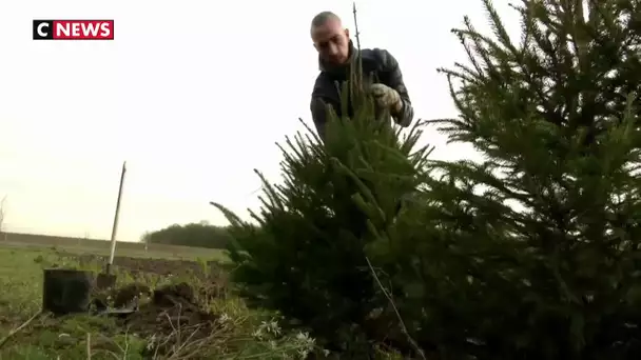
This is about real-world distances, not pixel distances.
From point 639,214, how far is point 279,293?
88.0 inches

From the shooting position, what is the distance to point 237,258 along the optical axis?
4.97 m

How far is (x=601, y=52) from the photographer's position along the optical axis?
3.23m

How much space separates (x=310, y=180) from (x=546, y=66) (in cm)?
174

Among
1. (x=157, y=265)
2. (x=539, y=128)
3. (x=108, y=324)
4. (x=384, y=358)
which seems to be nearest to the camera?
(x=539, y=128)

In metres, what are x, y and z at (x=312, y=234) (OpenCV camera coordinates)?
(-0.05, 0.31, 4.59)

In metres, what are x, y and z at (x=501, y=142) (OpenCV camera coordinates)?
(0.67, -0.14, 2.96)

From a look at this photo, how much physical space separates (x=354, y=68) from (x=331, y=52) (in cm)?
20

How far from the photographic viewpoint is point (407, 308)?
352 centimetres

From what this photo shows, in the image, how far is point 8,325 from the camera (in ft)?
23.1

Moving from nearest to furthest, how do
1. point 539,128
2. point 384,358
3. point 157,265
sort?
point 539,128
point 384,358
point 157,265

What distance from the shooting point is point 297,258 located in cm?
454

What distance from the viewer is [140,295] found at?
8.57 meters

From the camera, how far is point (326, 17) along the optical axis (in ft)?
16.6

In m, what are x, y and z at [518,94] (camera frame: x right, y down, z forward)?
(0.78, -0.34, 3.15)

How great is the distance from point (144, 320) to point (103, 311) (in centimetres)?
89

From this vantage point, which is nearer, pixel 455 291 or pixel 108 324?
pixel 455 291

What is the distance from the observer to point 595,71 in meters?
3.18

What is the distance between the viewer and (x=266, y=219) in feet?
15.8

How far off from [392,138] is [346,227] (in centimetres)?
65

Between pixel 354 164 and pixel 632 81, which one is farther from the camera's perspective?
pixel 354 164

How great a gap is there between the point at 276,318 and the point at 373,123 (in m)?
1.31

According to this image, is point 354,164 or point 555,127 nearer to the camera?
point 555,127
